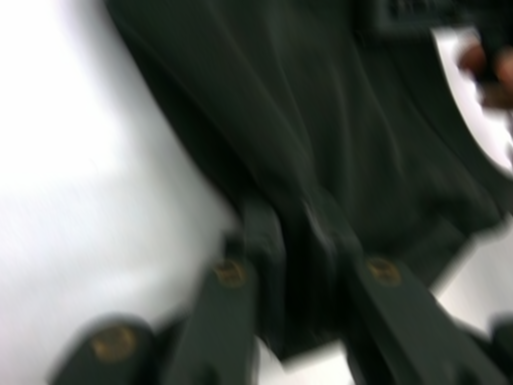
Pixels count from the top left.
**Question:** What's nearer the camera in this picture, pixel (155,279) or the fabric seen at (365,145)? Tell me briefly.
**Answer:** It looks like pixel (155,279) is nearer.

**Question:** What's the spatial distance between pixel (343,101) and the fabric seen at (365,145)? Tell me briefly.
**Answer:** It comes to 0.021 metres.

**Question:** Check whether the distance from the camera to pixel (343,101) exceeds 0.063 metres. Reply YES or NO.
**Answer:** YES.

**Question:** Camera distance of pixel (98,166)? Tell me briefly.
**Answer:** Depth: 0.104 metres.

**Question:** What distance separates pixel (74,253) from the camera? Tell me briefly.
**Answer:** Approximately 0.094 metres.

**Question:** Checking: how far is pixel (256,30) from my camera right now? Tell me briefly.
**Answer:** The depth is 0.109 metres.

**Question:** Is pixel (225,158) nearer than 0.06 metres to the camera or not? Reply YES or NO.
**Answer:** NO.

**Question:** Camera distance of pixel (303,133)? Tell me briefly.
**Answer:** The depth is 0.112 metres.

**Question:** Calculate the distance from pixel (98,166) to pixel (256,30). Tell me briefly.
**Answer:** That's roughly 0.064 metres.

